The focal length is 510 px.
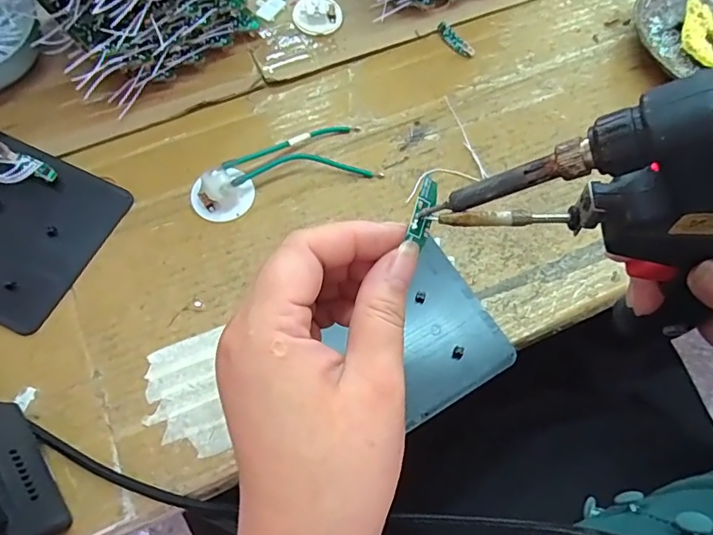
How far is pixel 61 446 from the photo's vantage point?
10.96 inches

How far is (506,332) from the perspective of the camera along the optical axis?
0.318 metres

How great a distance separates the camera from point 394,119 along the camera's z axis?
1.279 ft

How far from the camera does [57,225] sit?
0.337 meters

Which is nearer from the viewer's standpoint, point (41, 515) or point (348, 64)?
point (41, 515)

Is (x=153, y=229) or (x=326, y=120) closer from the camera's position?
(x=153, y=229)

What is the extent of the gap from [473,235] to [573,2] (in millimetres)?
253

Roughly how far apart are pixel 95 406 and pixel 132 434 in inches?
1.12

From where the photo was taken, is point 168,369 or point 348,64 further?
point 348,64

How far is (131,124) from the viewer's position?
37.6 cm

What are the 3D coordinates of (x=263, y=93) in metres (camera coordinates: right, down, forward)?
(-0.071, -0.134, 0.395)

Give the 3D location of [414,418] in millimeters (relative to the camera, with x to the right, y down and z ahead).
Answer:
(33, 86, 290)

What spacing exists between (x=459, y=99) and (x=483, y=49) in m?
0.057

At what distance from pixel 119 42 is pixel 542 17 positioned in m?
0.336

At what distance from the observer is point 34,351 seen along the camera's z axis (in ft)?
1.004

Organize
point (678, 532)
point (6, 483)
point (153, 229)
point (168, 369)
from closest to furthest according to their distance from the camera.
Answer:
point (678, 532) < point (6, 483) < point (168, 369) < point (153, 229)

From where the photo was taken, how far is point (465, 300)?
0.325 metres

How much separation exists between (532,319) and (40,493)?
0.941ft

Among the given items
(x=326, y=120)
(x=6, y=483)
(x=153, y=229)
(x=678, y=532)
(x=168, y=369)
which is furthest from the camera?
(x=326, y=120)

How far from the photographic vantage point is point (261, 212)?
35.3 cm

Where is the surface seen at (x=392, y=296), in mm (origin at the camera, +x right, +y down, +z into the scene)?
(14, 11, 192)

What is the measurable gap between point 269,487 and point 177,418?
15.7cm

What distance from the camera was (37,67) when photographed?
387 millimetres
